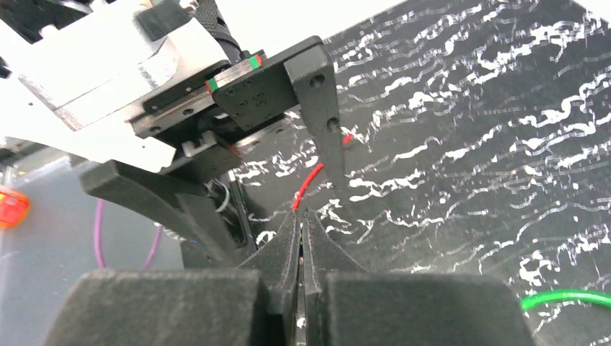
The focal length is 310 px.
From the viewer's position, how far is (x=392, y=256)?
0.44 meters

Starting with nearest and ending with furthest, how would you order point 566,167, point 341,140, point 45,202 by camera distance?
1. point 341,140
2. point 566,167
3. point 45,202

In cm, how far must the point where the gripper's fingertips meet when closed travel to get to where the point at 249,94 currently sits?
6.8

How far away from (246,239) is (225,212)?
5.9 cm

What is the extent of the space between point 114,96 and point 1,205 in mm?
727

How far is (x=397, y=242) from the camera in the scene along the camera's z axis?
0.44 metres

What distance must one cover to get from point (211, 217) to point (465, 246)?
1.146 feet

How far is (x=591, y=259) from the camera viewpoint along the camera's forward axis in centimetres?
37.9

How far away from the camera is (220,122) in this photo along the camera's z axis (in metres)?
0.20

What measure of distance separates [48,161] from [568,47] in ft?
3.54

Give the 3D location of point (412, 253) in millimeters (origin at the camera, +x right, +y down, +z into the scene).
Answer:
(148, 107, 432)

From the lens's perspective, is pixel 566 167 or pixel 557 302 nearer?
pixel 557 302

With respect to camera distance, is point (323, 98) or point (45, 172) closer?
point (323, 98)

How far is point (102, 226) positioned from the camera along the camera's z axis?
58.7 centimetres

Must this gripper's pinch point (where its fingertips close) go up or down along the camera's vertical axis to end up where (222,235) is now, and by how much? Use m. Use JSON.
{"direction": "down", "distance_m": 0.025}

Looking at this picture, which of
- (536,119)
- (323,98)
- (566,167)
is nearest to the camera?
(323,98)

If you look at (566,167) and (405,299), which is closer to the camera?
(405,299)

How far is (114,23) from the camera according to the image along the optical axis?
9.6cm

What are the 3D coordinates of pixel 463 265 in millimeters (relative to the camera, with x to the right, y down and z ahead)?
(208, 118, 410)

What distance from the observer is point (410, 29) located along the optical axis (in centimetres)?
63.9

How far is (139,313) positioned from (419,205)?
470 millimetres

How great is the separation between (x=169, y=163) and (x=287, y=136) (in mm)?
398

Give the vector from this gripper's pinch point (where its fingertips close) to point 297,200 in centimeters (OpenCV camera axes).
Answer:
(-1.1, 2.1, 36.0)

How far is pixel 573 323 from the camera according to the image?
354 millimetres

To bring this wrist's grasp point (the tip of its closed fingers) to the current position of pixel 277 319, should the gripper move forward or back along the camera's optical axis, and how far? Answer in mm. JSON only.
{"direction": "back", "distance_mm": 98}

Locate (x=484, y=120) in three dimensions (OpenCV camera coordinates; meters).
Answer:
(0.289, -0.090, 0.502)

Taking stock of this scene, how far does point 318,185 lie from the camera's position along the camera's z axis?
51.8 centimetres
